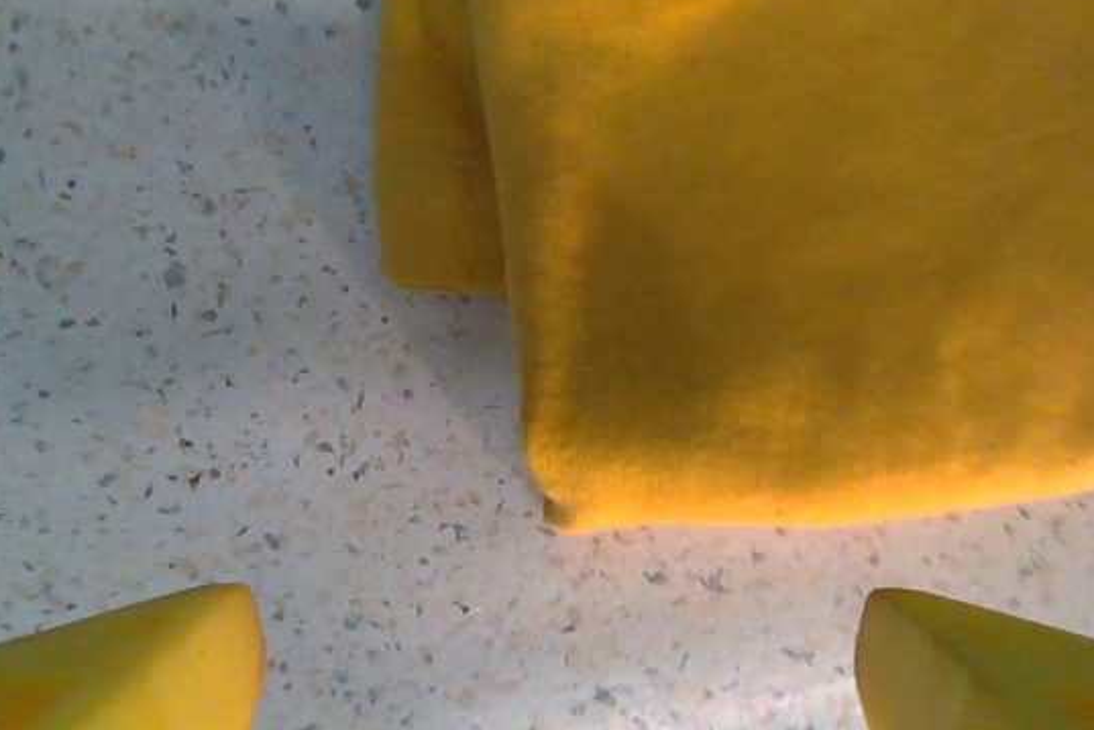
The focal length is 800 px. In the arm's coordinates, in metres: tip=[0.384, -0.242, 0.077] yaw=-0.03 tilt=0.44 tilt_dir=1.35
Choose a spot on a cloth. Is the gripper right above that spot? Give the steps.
Cloth: at (809, 141)
Spot straight below the gripper: (528, 503)
Gap right in the picture ≈ 0.049 m
Gap up in the picture ≈ 0.068 m
Picture right, in the arm's axes = (cos(yaw), sin(yaw)) = (cos(-0.03), sin(-0.03)) = (1.000, -0.030)
Picture up, in the arm's axes = (-sin(yaw), cos(yaw)) = (0.030, 1.000)
Move = gap right * picture right + gap up * picture up = 0.049 * (1.000, -0.030) + 0.068 * (0.030, 1.000) = (0.051, 0.067) m
New position = tip + move = (0.384, -0.242) + (0.051, 0.067) = (0.435, -0.175) m
Length of the move = sqrt(0.051^2 + 0.067^2) = 0.084 m
Lined up (within 0.02 m)? 0.084 >= 0.02, so no
